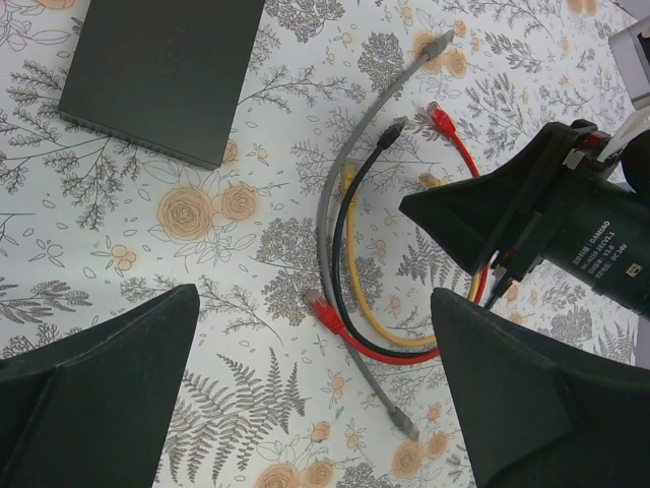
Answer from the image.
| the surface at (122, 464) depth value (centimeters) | 9.3 |
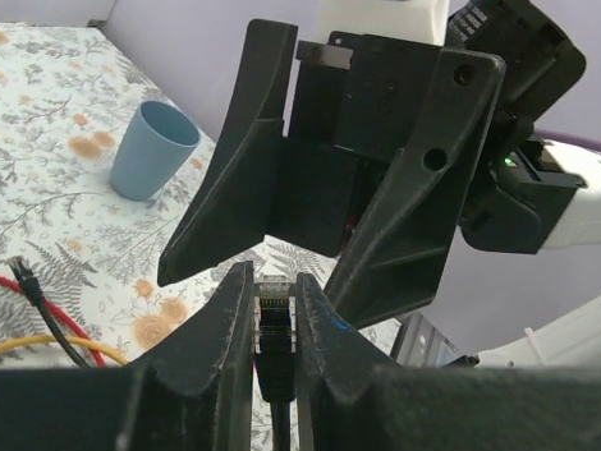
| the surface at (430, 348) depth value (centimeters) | 80.2 |
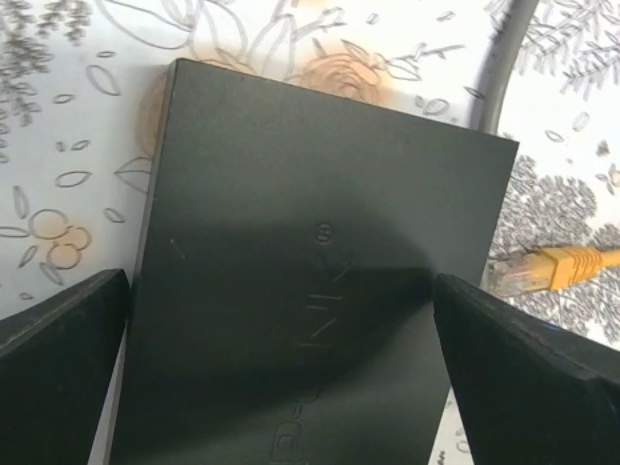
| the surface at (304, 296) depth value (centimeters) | 14.6 |
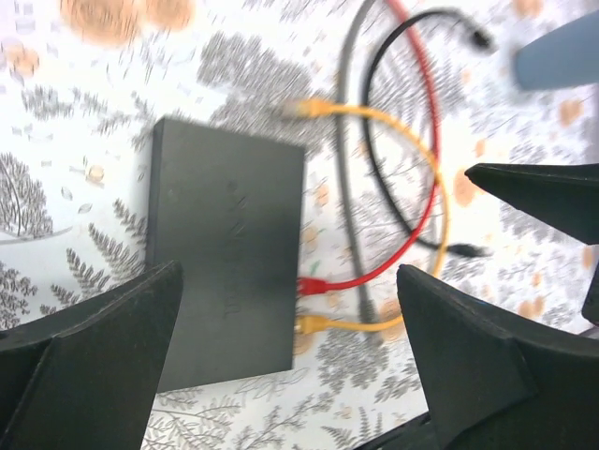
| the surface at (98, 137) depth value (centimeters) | 21.2 |
